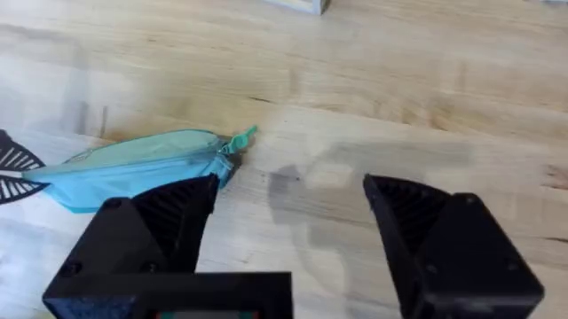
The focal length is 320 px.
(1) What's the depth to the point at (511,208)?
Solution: 38.8 centimeters
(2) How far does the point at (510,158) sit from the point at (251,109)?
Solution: 32.6 centimeters
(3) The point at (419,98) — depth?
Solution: 40.7 centimeters
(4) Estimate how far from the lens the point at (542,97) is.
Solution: 39.1 centimeters
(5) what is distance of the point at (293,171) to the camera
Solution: 41.9 centimeters
